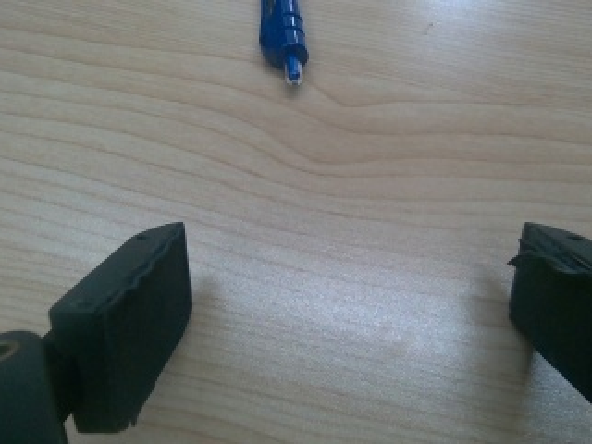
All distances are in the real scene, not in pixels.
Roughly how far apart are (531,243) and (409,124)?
0.062m

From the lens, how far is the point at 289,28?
13.8cm

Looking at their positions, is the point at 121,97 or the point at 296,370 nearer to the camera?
the point at 296,370

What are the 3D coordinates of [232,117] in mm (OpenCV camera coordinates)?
(-21, -35, 134)

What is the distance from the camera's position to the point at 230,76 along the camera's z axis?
14.3 centimetres

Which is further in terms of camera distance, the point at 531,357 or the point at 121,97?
the point at 121,97

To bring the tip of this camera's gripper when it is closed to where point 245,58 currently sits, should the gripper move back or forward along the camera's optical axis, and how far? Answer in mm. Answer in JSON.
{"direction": "forward", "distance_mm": 35}

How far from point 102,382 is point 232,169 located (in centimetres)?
7.5

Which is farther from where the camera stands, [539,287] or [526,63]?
[526,63]

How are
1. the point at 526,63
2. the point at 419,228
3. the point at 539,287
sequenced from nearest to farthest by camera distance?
the point at 539,287, the point at 419,228, the point at 526,63

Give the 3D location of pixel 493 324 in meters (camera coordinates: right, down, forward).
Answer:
(0.050, 0.026, 0.099)

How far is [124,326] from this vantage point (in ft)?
0.213

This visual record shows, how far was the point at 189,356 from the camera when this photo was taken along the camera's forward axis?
0.099 metres

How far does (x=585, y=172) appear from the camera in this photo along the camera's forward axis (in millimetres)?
118

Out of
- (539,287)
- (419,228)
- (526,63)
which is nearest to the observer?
(539,287)

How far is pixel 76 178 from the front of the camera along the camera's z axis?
0.125m

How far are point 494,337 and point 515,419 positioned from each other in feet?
0.060

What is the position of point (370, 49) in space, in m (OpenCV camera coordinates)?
(0.028, -0.064, 0.146)

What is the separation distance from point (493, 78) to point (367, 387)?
0.113 meters

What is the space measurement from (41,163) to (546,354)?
0.145 m

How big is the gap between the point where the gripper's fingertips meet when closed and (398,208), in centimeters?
1.9

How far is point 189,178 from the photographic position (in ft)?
0.404

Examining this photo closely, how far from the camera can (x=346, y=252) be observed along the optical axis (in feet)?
0.359

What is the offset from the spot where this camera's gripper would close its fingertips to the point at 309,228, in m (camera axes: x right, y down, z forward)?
(-0.010, -0.005, 0.002)

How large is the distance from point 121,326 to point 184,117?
3.46 inches

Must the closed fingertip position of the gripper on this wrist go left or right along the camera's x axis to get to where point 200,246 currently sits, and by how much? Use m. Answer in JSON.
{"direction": "left", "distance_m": 0.040}

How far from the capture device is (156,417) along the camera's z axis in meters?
0.093
